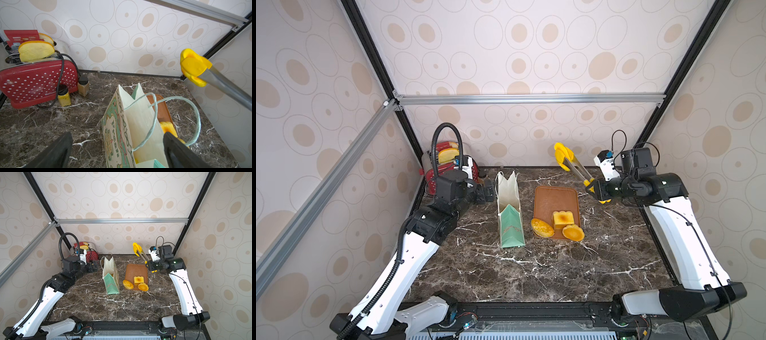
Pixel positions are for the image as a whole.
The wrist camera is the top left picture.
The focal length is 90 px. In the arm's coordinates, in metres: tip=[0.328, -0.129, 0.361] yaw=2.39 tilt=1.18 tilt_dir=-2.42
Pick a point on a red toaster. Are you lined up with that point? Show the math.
Red toaster: at (33, 81)
Where the gripper would land if it went straight down: (93, 160)
Gap right in the picture ≈ -0.247 m
Gap up in the picture ≈ 0.196 m
Picture right, in the arm's axes = (cos(yaw), sin(yaw)) = (cos(2.39), sin(2.39)) = (-0.731, 0.683)
Picture up, in the arm's axes = (-sin(yaw), cos(yaw)) = (-0.683, -0.731)
Move = gap right · picture right + gap up · picture up = -0.247 · (-0.731, 0.683) + 0.196 · (-0.683, -0.731) = (0.047, -0.312) m
Target = tip + move = (0.328, -0.129) + (0.047, -0.312) = (0.375, -0.441) m
Length of the move = √(0.047² + (-0.312)²) = 0.316 m
Lined up (within 0.02 m)? 0.316 ≥ 0.02, so no
